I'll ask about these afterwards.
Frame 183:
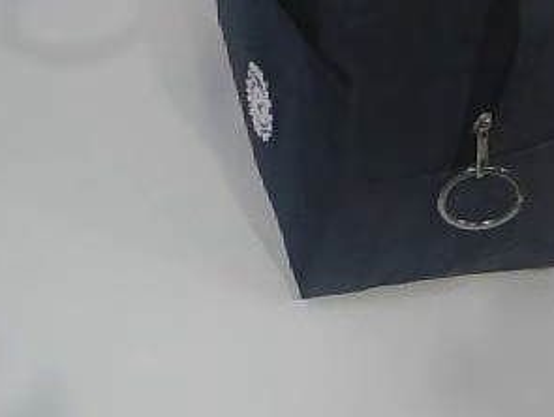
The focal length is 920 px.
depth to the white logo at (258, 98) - 42.4 cm
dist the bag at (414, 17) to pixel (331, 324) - 14.9 cm
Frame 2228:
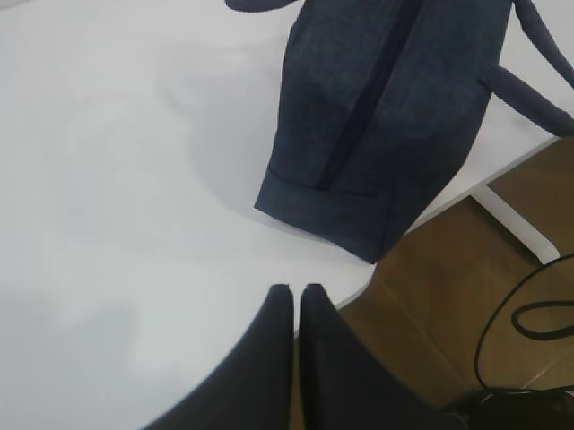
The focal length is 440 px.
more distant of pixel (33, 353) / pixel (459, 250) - Pixel (459, 250)
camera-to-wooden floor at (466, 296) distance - 98.9 cm
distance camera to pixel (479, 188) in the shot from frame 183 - 39.2 cm
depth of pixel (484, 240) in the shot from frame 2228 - 106.0 cm
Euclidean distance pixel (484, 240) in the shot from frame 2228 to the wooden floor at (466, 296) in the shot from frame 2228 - 15.5 cm
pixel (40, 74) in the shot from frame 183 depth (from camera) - 54.1 cm
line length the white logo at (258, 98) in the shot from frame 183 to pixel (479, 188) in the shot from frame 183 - 10.6 cm
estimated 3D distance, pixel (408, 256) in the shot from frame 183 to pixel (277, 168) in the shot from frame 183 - 7.0 cm
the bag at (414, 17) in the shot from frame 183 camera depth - 33.3 cm
